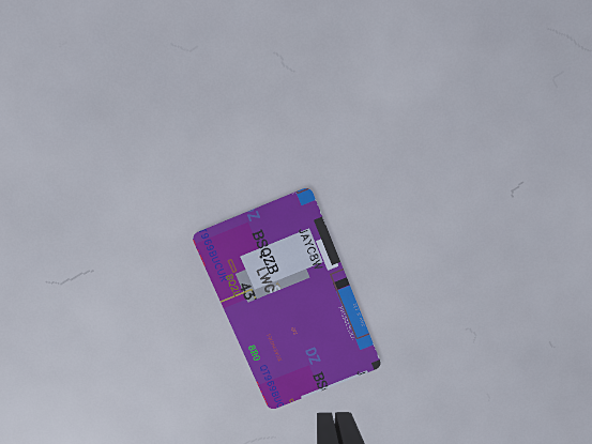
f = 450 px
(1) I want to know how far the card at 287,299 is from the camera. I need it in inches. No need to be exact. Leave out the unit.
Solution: 8
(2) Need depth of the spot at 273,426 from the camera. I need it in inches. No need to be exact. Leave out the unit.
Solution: 8
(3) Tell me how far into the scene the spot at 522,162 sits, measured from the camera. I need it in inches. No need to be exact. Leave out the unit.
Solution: 7
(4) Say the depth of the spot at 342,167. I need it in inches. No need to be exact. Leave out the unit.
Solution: 7
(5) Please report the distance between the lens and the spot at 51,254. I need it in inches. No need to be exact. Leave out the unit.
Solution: 7
